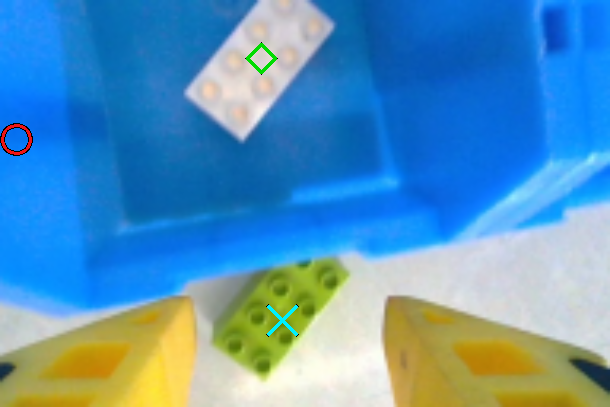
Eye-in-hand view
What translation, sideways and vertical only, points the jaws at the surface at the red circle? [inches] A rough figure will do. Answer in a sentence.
In its own frame, the gripper should go toward the surface at the red circle by 3 inches left and 1 inch up.

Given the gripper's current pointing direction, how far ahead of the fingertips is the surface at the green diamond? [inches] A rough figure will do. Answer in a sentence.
Along the gripper's pointing direction, the surface at the green diamond lies ahead of the fingertips by 4 inches.

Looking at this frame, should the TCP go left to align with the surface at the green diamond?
Yes

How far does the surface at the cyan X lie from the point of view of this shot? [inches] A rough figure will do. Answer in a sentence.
The distance between the camera and the surface at the cyan X comes out to 7 inches.

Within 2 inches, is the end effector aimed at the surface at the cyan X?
No

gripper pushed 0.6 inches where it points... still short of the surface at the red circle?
Yes

